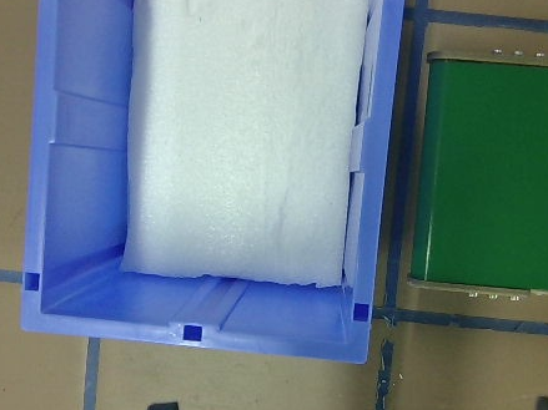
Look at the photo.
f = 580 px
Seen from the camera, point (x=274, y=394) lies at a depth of 47 centimeters.
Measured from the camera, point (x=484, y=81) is 37 centimeters away.
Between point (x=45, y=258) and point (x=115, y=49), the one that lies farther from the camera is point (x=115, y=49).
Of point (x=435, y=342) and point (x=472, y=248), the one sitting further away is point (x=435, y=342).
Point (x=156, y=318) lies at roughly 35 centimeters from the camera.
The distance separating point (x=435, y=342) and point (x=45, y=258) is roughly 30 centimeters.
